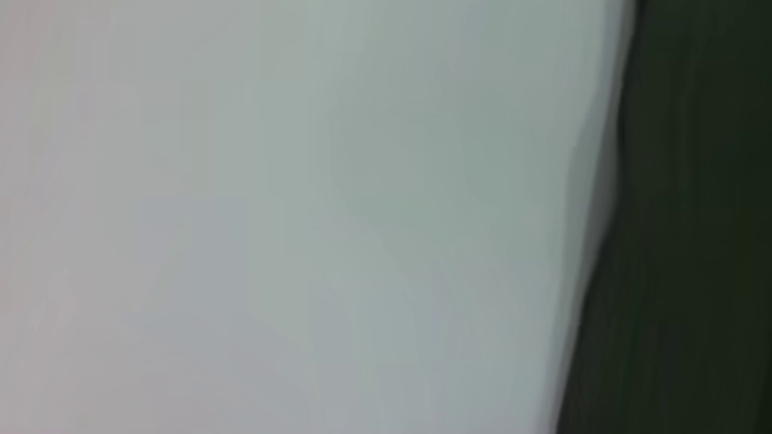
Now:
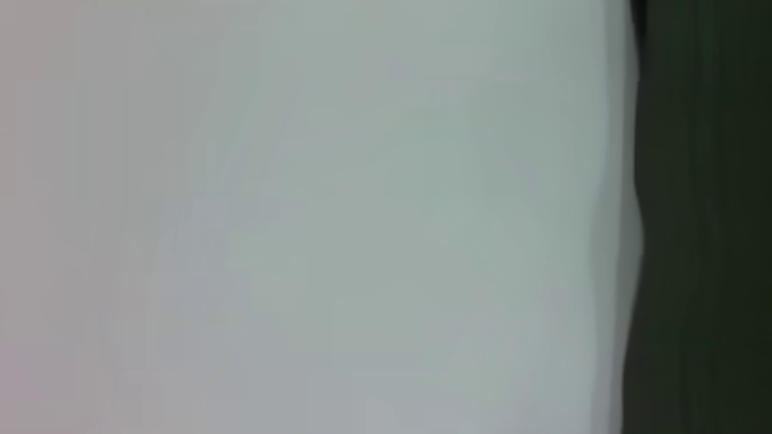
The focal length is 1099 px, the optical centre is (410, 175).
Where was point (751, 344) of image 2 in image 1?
[706, 313]
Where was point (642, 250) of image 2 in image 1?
[618, 203]
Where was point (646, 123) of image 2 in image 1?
[637, 80]
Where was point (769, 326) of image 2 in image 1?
[724, 299]
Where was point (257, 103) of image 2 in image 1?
out of view
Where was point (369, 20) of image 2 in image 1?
out of view
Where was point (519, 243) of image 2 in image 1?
[506, 173]
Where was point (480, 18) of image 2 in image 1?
out of view
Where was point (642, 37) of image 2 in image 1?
out of view
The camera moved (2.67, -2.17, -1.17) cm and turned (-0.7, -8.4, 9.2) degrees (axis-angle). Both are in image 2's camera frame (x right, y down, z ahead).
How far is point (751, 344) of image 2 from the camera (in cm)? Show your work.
Match in image 1: (706, 313)
Lens distortion: small
Without the rotation = (706, 313) rotated by (0.7, 8.4, -9.2) degrees = (905, 241)
Shift in x = 905 − 751 = 154 px
Pixels from centre = 905 − 410 = 495 px
Depth = (focal length × move right − pixels from centre × move ahead) ÷ shift = (1099 × 2.67 − 495 × (-1.17)) ÷ 154 = (2934.33 − (-579.15)) ÷ 154 = 3513.48 ÷ 154 = 22.8 cm
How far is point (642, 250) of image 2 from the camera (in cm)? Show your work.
Match in image 1: (618, 203)
Lens distortion: small
Without the rotation = (618, 203) rotated by (0.7, 8.4, -9.2) degrees = (791, 142)
Shift in x = 791 − 642 = 149 px
Pixels from centre = 791 − 410 = 381 px
Depth = (focal length × move right − pixels from centre × move ahead) ÷ shift = (1099 × 2.67 − 381 × (-1.17)) ÷ 149 = (2934.33 − (-445.77)) ÷ 149 = 3380.1 ÷ 149 = 22.7 cm
